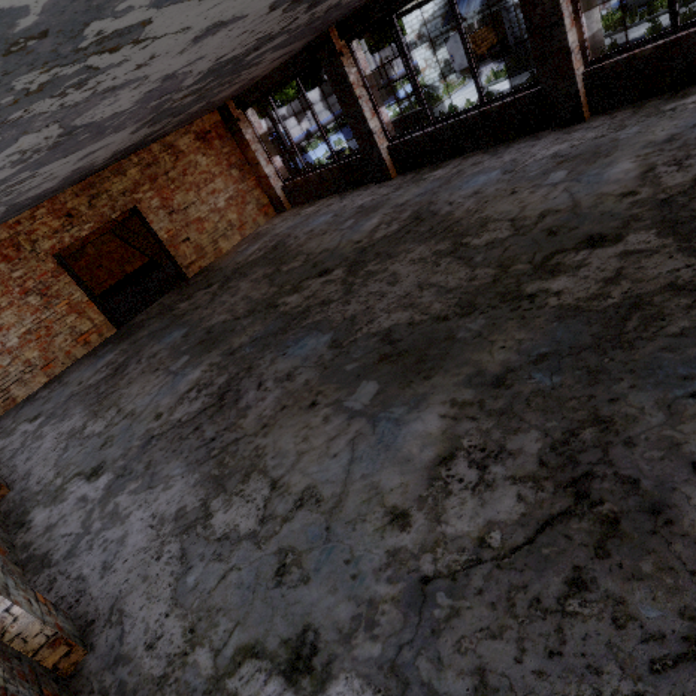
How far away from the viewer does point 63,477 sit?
6.40 metres

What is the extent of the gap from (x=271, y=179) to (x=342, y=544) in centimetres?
1321

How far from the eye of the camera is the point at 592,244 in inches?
188

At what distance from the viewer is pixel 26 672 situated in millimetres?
2996

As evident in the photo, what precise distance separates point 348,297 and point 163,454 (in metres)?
3.12

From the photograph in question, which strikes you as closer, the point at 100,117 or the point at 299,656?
the point at 299,656

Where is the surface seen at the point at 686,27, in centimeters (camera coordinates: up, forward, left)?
(447, 684, -477)

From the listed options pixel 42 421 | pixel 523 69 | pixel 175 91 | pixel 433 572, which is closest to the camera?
pixel 433 572

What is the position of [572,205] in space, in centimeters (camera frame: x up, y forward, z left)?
(168, 572, -269)

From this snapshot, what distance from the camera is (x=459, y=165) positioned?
31.9ft

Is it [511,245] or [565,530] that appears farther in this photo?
[511,245]

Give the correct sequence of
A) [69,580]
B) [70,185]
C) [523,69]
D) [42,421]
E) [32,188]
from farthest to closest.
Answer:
[523,69] → [70,185] → [42,421] → [32,188] → [69,580]

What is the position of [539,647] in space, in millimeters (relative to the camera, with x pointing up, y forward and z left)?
(-1381, 2077, -885)

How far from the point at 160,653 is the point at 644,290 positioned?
4.48 meters

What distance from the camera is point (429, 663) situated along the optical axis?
7.38 feet

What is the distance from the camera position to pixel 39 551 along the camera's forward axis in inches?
199

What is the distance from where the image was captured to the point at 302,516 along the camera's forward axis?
11.7 feet

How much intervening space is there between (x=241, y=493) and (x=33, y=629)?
1662 millimetres

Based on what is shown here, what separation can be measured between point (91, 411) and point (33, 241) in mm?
5569

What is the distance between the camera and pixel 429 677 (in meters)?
2.20

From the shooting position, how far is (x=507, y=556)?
251cm

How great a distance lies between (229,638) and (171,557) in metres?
1.19

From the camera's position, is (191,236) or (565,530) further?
(191,236)
